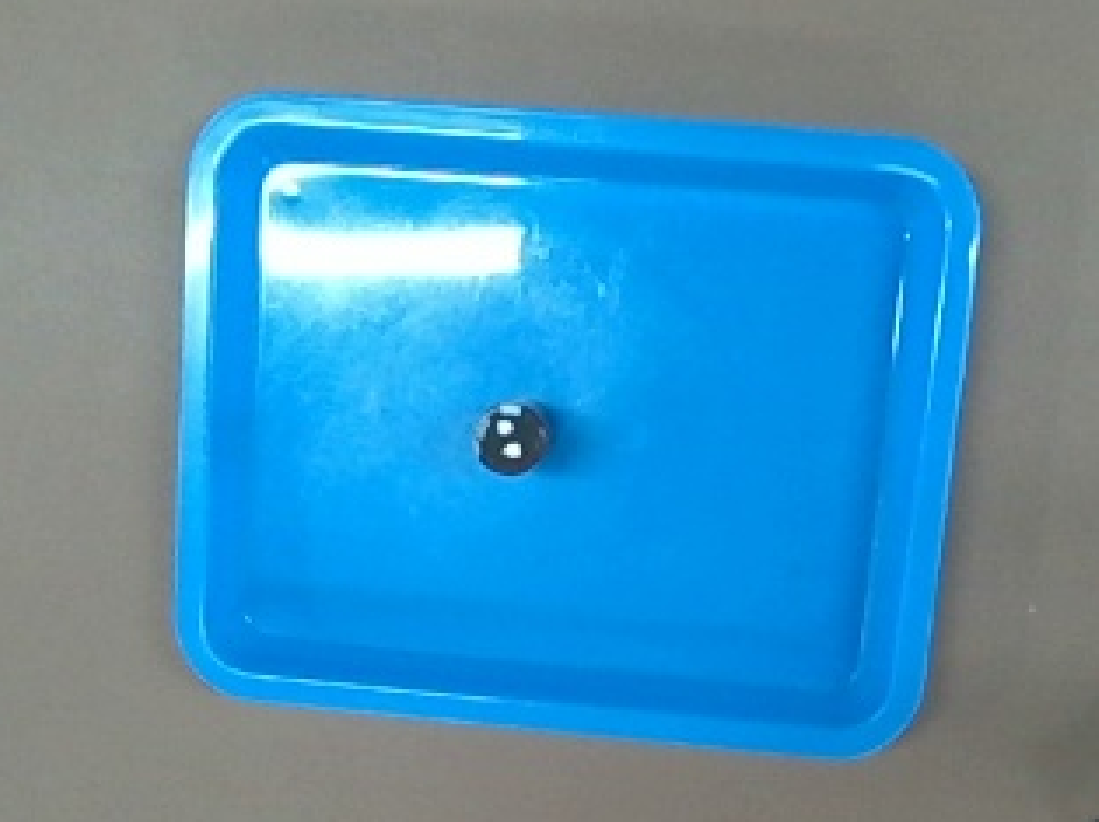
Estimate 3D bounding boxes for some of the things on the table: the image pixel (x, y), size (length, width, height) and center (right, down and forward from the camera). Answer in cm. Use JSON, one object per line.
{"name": "blue plastic tray", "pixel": [568, 421], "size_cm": [33.3, 26.3, 3.1], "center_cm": [0.6, 0.9, 60.1]}

